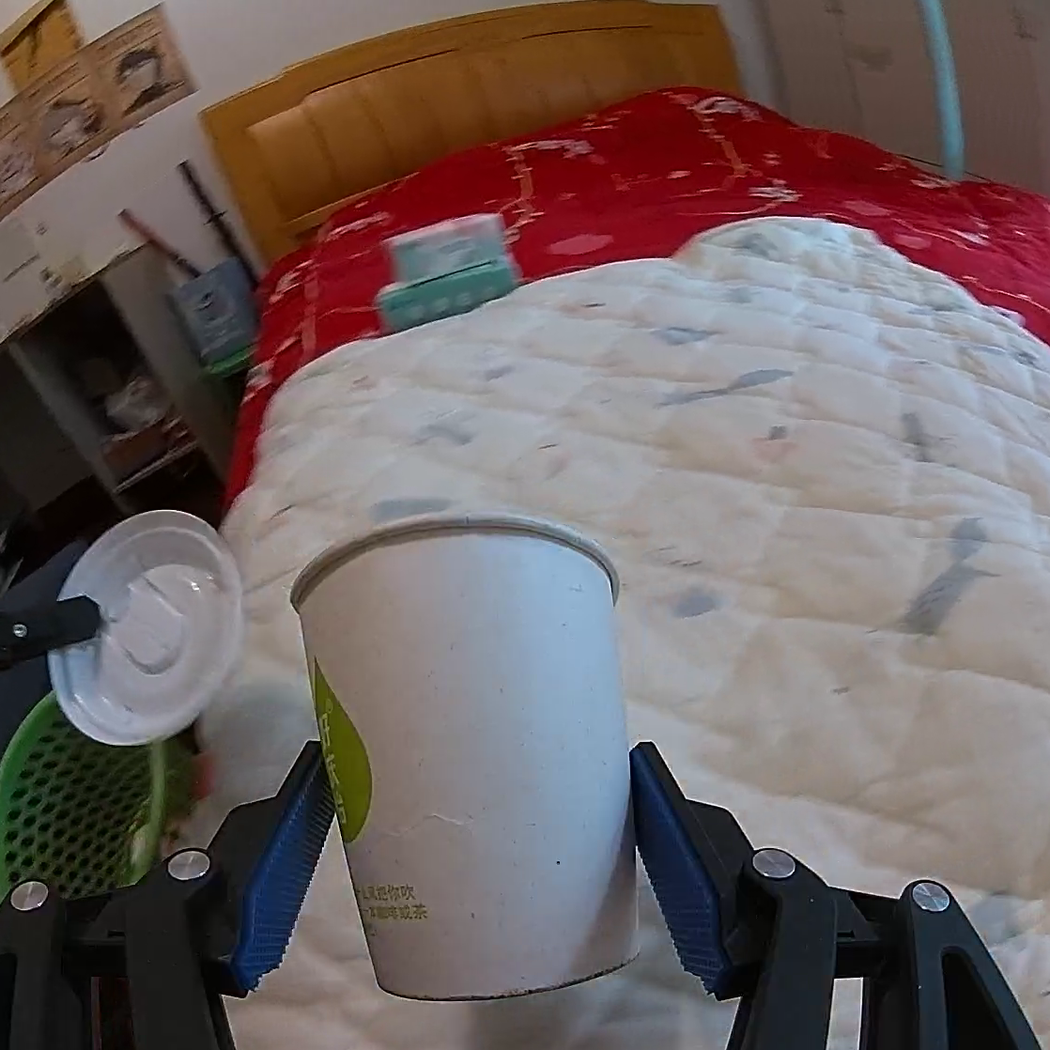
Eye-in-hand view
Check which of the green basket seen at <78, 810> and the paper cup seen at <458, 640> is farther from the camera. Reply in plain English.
The green basket is more distant.

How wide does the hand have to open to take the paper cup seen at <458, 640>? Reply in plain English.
Close to 0.054 metres.

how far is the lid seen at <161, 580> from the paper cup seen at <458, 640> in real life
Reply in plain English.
It comes to 0.172 metres.

